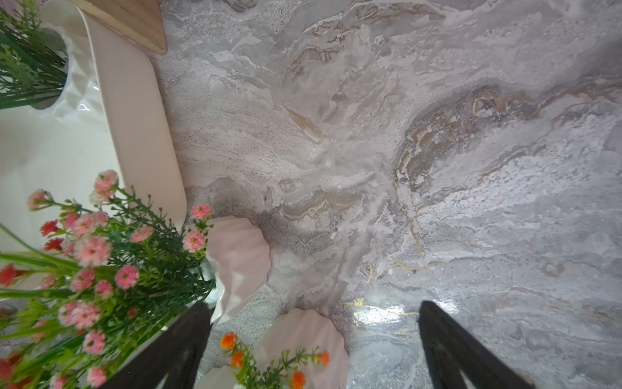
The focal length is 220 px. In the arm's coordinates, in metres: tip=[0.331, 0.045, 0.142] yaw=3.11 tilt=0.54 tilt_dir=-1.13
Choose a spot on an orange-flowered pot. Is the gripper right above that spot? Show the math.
Orange-flowered pot: at (302, 333)
Going straight down, the gripper lands at: (346, 246)
Offset right in the picture ~ -0.034 m
Offset up in the picture ~ -0.066 m
Picture right, in the arm's axes = (cos(yaw), sin(yaw)) = (cos(3.11), sin(3.11)) = (-1.000, 0.032)
Picture up, in the arm's axes = (-sin(yaw), cos(yaw)) = (-0.032, -1.000)
Move = offset right * picture right + offset up * picture up = -0.034 * (-1.000, 0.032) + (-0.066) * (-0.032, -1.000) = (0.036, 0.065) m
Target = tip + move = (0.331, 0.045) + (0.036, 0.065) = (0.367, 0.110) m
Length of the move = sqrt(0.036**2 + 0.065**2) = 0.074 m
Lined up (within 0.02 m)? 0.074 >= 0.02, so no
